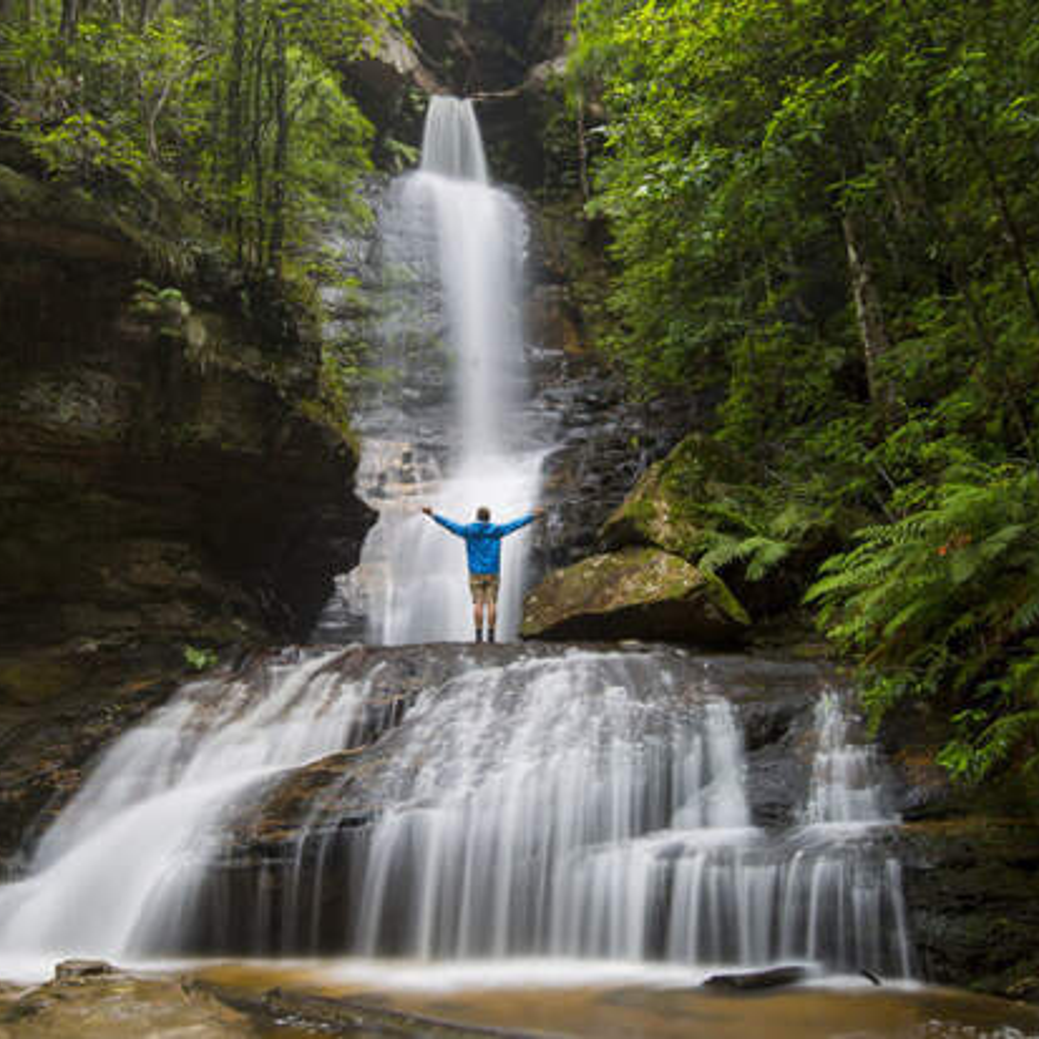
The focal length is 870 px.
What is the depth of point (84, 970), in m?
4.393
